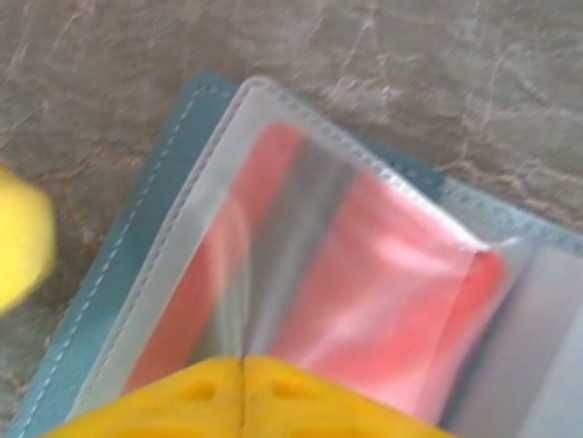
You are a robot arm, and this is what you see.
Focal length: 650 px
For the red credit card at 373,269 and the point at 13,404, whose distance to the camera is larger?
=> the point at 13,404
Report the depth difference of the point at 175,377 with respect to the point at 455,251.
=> -4.2 centimetres
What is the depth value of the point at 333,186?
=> 13.5 centimetres
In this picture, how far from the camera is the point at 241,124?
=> 14.5 centimetres
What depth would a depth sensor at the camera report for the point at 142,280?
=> 14.5 centimetres
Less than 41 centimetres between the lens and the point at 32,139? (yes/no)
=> yes
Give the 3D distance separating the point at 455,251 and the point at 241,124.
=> 5.4 centimetres
